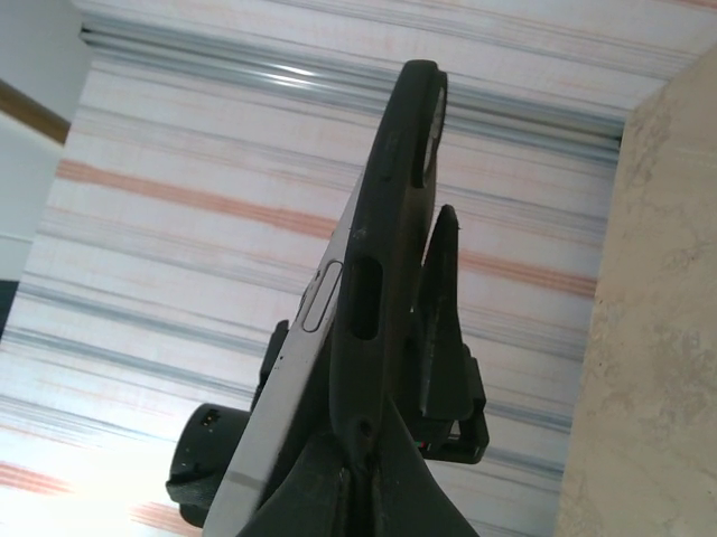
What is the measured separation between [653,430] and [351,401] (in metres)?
0.521

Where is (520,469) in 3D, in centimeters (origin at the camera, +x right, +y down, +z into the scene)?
(26.2, 32.4, 69.8)

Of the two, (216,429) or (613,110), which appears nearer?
(216,429)

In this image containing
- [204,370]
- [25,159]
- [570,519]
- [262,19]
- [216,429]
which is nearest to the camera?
[216,429]

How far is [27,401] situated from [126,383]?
17.2 centimetres

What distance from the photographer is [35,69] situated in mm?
1816

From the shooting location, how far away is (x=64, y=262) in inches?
30.19

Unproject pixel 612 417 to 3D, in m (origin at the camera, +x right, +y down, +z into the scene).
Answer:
(0.319, 0.189, 0.544)

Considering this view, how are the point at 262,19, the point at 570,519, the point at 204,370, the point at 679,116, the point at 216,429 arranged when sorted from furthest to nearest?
1. the point at 204,370
2. the point at 262,19
3. the point at 570,519
4. the point at 679,116
5. the point at 216,429

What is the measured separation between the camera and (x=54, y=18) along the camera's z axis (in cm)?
156.0

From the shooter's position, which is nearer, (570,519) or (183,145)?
(570,519)

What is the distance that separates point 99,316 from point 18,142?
174.3cm

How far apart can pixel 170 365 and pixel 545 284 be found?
2.097 feet

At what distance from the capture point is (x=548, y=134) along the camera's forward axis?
2.431 ft

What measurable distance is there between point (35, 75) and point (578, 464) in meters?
2.344

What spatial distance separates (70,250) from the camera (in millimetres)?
769

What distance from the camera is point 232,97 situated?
2.582 ft

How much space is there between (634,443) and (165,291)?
0.709m

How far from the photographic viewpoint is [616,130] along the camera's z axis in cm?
70.9

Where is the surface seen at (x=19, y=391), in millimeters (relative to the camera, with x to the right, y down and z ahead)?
(-572, 213, 744)

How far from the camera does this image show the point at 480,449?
0.604 feet

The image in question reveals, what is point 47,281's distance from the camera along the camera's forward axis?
30.07 inches

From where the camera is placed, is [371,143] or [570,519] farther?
[371,143]
